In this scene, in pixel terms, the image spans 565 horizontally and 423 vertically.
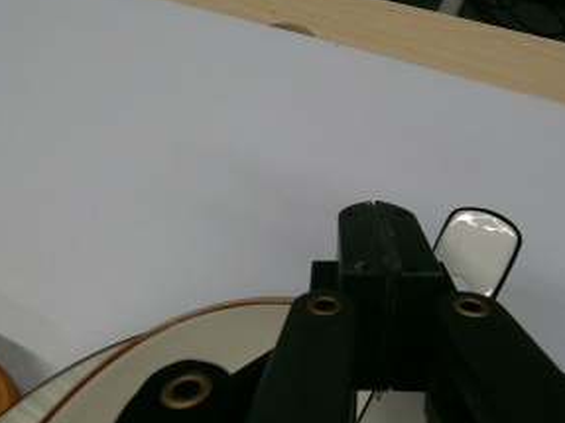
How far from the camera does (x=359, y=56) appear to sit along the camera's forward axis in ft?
0.883

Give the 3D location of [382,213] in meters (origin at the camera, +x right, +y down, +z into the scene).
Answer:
(0.028, 0.001, 0.115)

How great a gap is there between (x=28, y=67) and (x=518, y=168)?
30.0 centimetres

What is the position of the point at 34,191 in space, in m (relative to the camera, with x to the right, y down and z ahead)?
(-0.124, -0.010, 0.230)

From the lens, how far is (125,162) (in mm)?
235

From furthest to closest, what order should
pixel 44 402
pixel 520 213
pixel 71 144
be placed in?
pixel 71 144 → pixel 520 213 → pixel 44 402

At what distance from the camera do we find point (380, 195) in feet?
0.681

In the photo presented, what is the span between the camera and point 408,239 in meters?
0.092

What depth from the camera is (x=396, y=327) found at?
7.9 centimetres

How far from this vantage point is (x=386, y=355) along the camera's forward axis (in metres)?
0.080

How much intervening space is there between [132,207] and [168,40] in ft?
0.442

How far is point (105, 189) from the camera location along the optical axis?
0.741ft

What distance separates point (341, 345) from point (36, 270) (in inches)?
7.22

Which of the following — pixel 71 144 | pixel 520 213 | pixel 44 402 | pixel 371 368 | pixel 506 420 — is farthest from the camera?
pixel 71 144

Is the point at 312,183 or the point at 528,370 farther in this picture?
the point at 312,183

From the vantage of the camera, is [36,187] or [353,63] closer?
[36,187]

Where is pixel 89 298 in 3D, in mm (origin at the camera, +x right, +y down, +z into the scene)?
(-82, 37, 194)

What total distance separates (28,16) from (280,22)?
0.581 feet

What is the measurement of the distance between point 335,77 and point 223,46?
0.080 metres

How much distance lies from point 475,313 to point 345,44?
0.280 meters

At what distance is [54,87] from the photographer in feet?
0.899

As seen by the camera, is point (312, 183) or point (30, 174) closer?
point (312, 183)

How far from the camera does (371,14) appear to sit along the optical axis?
32.9 cm
